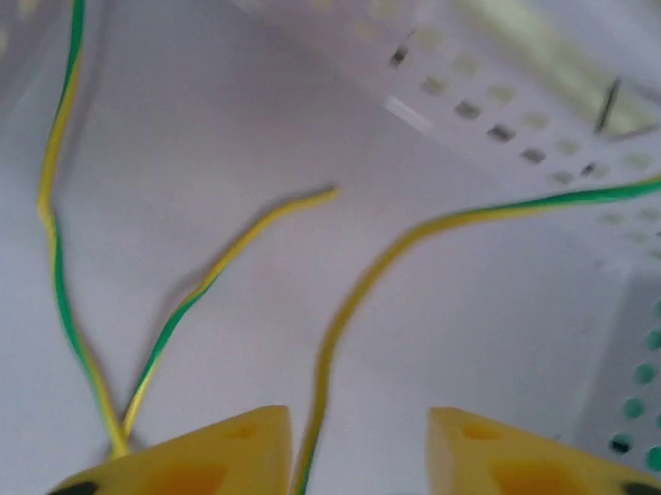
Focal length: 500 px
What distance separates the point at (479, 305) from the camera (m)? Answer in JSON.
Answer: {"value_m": 0.189}
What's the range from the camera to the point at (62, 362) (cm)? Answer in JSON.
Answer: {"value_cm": 14.1}
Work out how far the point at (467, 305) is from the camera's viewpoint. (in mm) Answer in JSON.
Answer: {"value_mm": 187}
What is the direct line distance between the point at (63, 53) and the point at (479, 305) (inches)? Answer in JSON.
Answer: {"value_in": 6.3}
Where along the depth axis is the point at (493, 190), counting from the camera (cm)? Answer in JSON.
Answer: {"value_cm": 19.1}
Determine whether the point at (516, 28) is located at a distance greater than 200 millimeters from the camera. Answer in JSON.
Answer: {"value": false}
